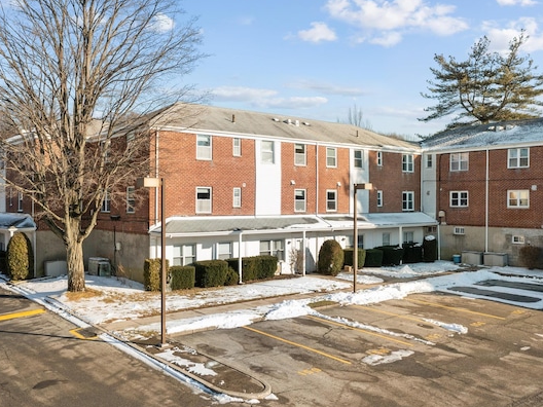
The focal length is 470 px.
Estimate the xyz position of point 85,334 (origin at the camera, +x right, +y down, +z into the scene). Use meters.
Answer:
(-5.92, 4.18, 14.60)

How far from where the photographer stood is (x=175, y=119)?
22028 millimetres

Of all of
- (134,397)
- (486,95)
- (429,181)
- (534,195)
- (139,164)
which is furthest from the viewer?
(486,95)

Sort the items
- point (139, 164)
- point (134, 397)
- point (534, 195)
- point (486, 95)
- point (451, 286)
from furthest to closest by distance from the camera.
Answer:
1. point (486, 95)
2. point (534, 195)
3. point (451, 286)
4. point (139, 164)
5. point (134, 397)

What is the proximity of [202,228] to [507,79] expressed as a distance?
38.8 m

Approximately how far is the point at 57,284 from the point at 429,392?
18760 millimetres

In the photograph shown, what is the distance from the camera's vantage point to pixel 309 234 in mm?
28246

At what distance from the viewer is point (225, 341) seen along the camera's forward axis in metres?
14.0

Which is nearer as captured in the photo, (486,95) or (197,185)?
(197,185)

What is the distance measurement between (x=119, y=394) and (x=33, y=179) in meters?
15.2

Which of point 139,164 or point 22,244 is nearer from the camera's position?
point 139,164

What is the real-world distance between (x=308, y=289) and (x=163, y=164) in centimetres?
918

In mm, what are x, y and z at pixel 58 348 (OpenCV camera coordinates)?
(-6179, 4214, 13210)

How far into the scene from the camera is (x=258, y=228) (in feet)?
80.8

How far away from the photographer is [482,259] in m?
31.7

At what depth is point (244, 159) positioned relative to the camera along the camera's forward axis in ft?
86.0

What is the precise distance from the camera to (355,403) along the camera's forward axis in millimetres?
9898

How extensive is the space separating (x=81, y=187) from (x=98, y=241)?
27.2 ft

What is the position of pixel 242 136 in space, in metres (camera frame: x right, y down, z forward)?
(-1.65, -3.78, 26.04)

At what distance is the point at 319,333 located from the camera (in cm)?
1510

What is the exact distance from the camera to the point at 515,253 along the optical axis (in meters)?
30.7

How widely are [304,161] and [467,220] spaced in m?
12.9

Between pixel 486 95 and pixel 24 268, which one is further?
pixel 486 95
